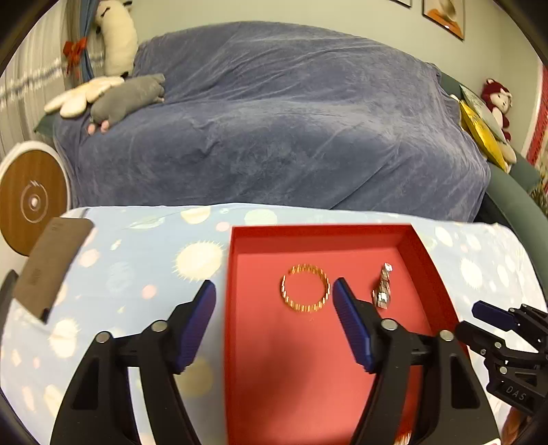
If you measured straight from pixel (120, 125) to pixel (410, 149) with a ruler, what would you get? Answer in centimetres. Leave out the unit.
119.3
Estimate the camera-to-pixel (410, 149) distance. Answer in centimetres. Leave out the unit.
66.4
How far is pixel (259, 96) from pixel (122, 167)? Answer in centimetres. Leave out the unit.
67.0
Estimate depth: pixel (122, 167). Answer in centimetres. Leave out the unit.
66.1
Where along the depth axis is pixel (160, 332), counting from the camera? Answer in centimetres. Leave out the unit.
6.7
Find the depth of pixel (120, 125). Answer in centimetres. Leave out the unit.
64.1
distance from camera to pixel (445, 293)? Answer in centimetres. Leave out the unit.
17.7
